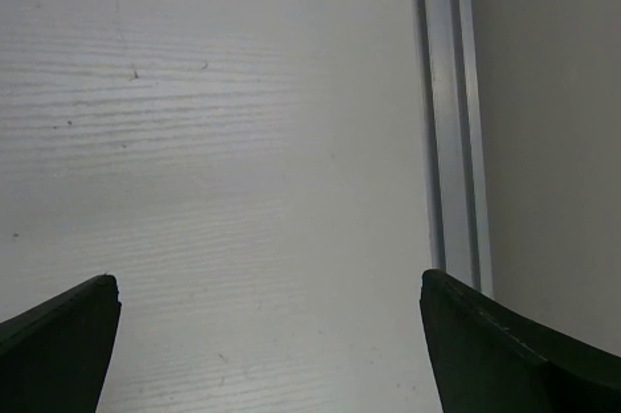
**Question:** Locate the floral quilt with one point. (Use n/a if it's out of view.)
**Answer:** n/a

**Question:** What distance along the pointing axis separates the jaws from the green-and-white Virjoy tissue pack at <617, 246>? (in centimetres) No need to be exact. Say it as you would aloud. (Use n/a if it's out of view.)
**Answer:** n/a

